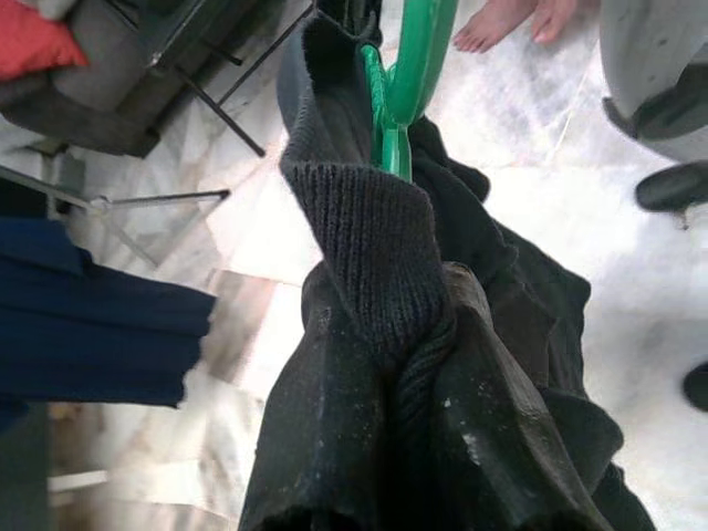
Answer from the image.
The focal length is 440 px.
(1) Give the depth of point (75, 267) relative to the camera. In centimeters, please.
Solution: Roughly 87.3 cm from the viewpoint.
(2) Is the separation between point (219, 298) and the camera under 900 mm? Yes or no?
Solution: no
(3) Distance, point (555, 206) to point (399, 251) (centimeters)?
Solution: Somewhere around 79.5 cm.
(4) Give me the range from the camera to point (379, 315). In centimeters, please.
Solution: It's about 6.2 cm away.
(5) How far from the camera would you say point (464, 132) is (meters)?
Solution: 0.913 m.
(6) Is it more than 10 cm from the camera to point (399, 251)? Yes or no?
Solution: no
